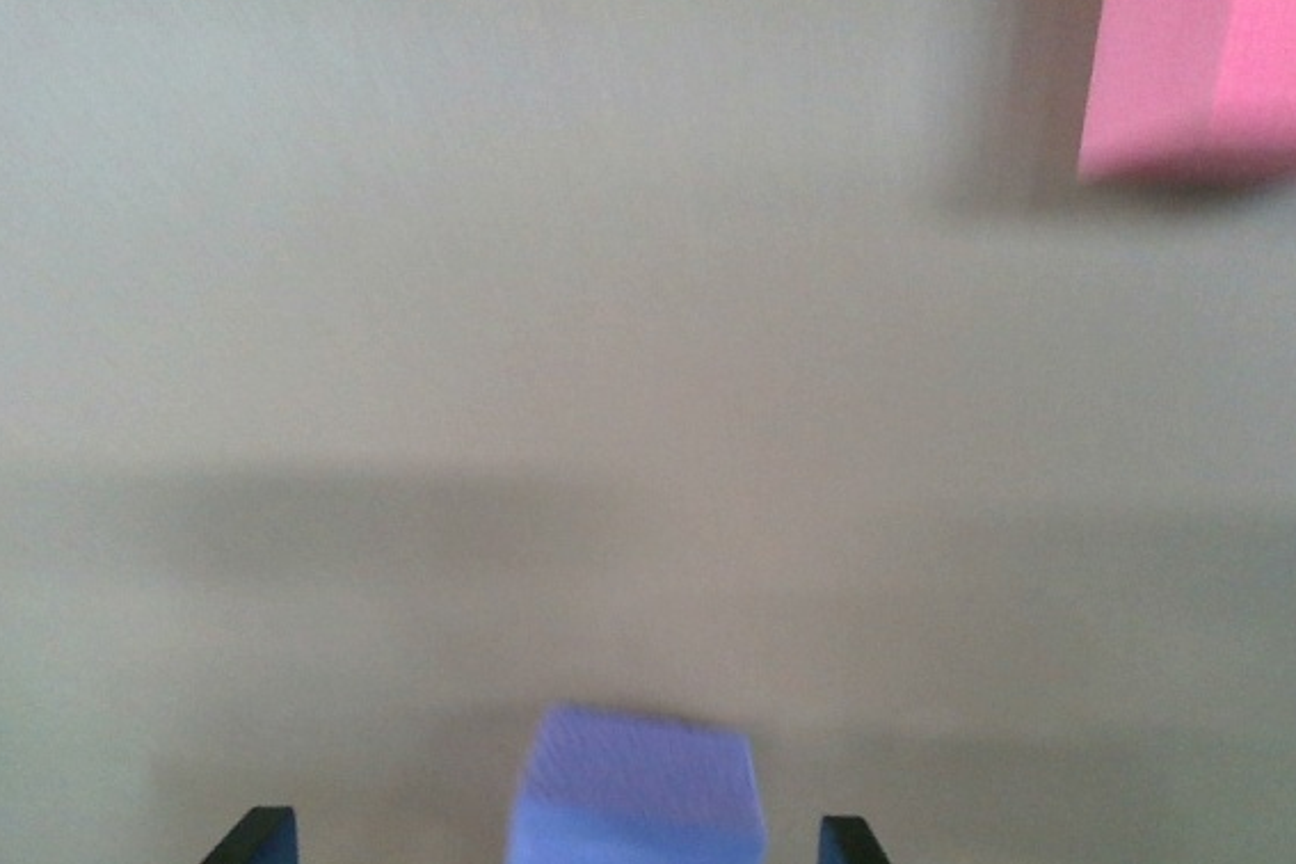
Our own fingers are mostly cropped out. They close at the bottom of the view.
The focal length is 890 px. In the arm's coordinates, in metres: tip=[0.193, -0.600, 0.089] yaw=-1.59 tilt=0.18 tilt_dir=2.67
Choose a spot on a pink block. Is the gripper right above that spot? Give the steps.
Pink block: pixel (1214, 78)
Spot straight below the gripper: (605, 657)
Gap right in the picture ≈ 0.117 m
Gap up in the picture ≈ 0.136 m
Picture right, in the arm's axes = (cos(yaw), sin(yaw)) = (cos(-1.59), sin(-1.59)) = (-0.019, -1.000)
Picture up, in the arm's axes = (-sin(yaw), cos(yaw)) = (1.000, -0.019)
Move = gap right × picture right + gap up × picture up = 0.117 × (-0.019, -1.000) + 0.136 × (1.000, -0.019) = (0.134, -0.120) m
New position = tip + move = (0.193, -0.600) + (0.134, -0.120) = (0.327, -0.720) m
Length of the move = √(0.134² + (-0.120)²) = 0.180 m
Lined up (within 0.02 m)? 0.180 ≥ 0.02, so no
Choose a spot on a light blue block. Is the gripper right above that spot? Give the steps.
Light blue block: pixel (636, 851)
Spot straight below the gripper: (605, 657)
Gap right in the picture ≈ 0.011 m
Gap up in the picture ≈ -0.022 m
Picture right, in the arm's axes = (cos(yaw), sin(yaw)) = (cos(-1.59), sin(-1.59)) = (-0.019, -1.000)
Picture up, in the arm's axes = (-sin(yaw), cos(yaw)) = (1.000, -0.019)
Move = gap right × picture right + gap up × picture up = 0.011 × (-0.019, -1.000) + (-0.022) × (1.000, -0.019) = (-0.022, -0.011) m
New position = tip + move = (0.193, -0.600) + (-0.022, -0.011) = (0.171, -0.611) m
Length of the move = √((-0.022)² + (-0.011)²) = 0.025 m
Lined up (within 0.02 m)? 0.025 ≥ 0.02, so no
